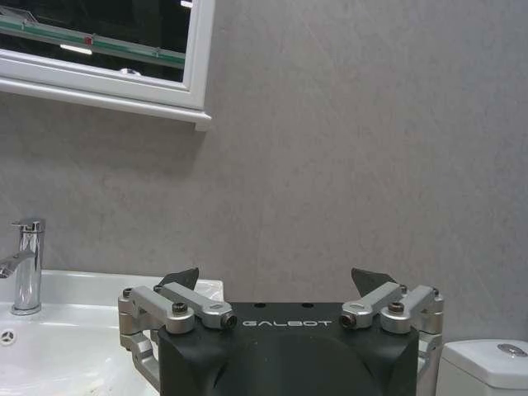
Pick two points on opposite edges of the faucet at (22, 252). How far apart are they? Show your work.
Physical span ≈ 19.6 cm
Opposite edges: (19, 315), (24, 219)
Span in pixels = √((24 - 19)² + (315 - 219)²) = 96 px
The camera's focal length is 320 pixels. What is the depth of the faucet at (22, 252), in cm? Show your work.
Depth = focal length × physical span / span in pixels = 320 × 19.6 / 96 = 65.3 cm
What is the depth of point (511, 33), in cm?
102.3
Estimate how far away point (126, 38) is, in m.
0.671
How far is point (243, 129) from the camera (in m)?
0.822
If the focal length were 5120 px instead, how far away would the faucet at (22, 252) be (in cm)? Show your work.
Depth = focal length × physical span / span in pixels = 5120 × 19.6 / 96 = 1045.3 cm
